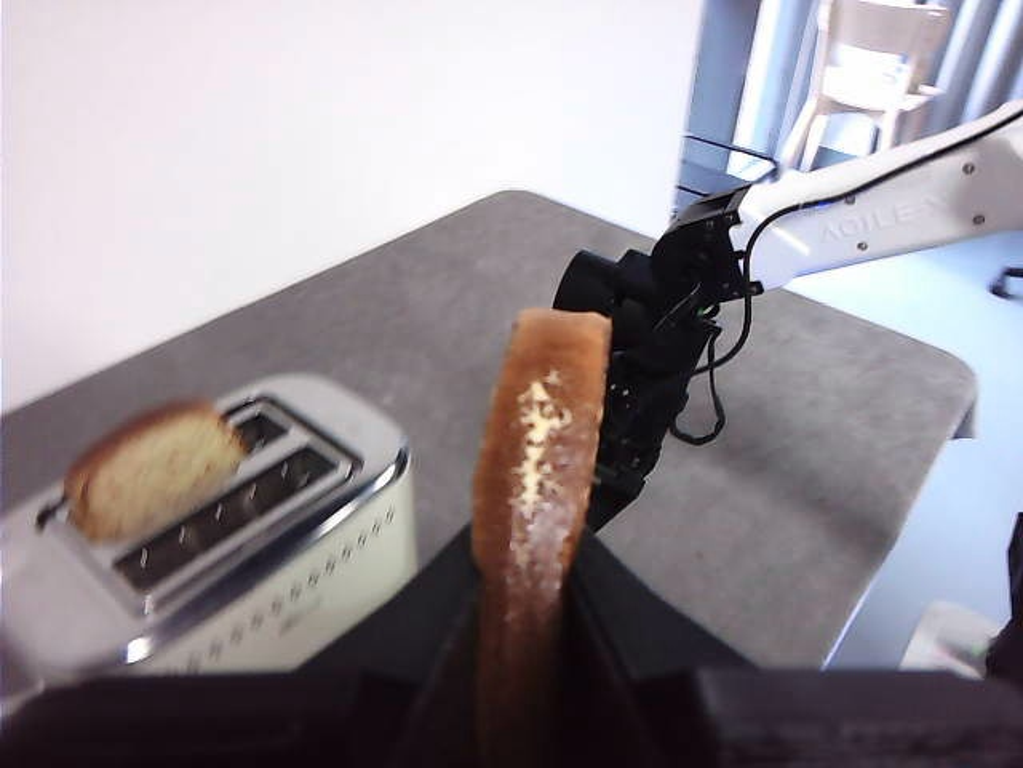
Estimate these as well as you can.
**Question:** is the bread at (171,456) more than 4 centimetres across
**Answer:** yes

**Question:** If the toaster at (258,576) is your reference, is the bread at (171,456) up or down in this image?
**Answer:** up

